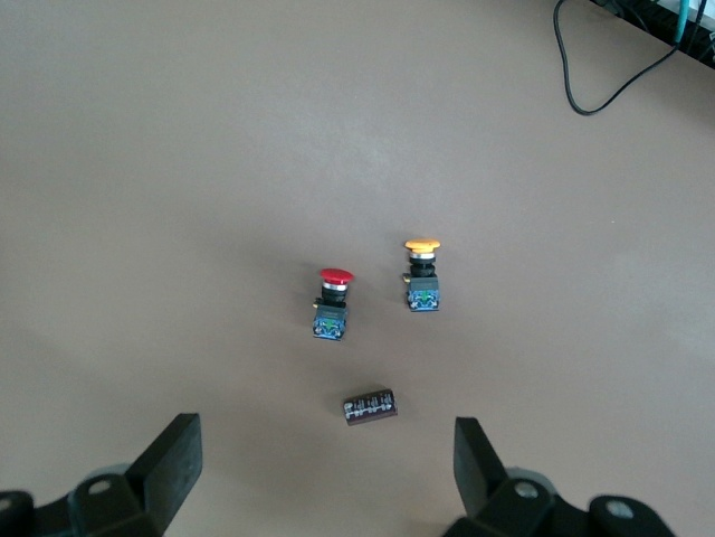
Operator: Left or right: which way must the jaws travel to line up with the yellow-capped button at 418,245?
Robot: right
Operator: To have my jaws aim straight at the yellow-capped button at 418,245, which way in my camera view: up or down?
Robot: up
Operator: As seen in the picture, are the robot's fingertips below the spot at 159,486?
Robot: nope
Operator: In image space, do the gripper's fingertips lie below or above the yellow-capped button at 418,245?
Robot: below
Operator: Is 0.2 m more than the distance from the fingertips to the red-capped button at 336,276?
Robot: nope
